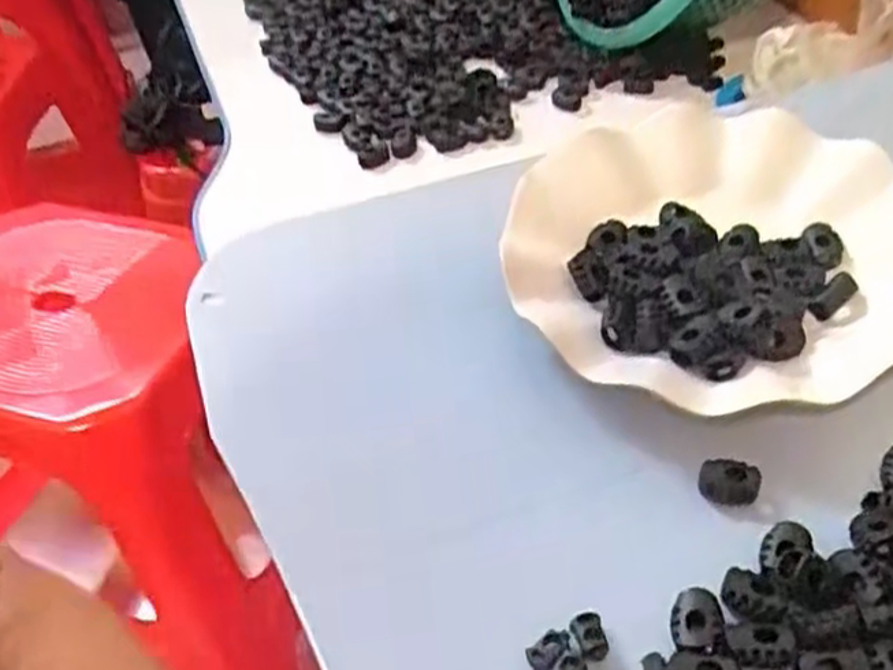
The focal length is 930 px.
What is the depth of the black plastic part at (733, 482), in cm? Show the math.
Endpoints: (697, 481), (761, 481)
Real size ≈ 2.3 cm
Size in the image = 761 − 697 = 64 px
Distance = focal length × real size ÷ size in the image = 930 × 2.3 ÷ 64 = 33.4 cm
